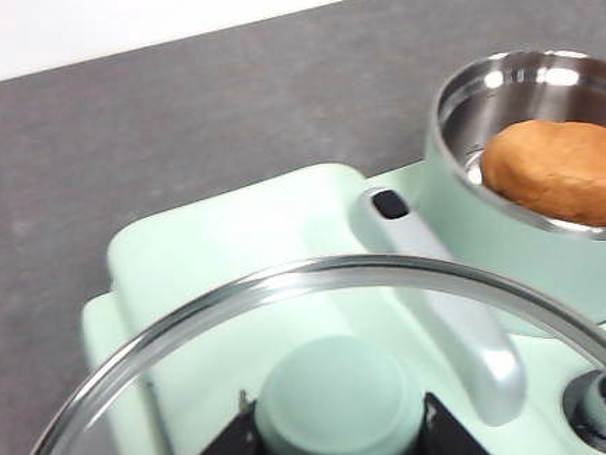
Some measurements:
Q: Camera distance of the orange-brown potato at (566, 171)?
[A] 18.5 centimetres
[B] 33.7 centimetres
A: B
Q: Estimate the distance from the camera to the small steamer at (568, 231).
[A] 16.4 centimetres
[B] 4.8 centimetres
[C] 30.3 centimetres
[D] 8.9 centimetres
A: C
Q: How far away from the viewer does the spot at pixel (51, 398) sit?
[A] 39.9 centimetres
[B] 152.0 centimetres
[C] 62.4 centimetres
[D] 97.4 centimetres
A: A
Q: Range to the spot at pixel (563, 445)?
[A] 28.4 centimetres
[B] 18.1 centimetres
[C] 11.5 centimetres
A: A
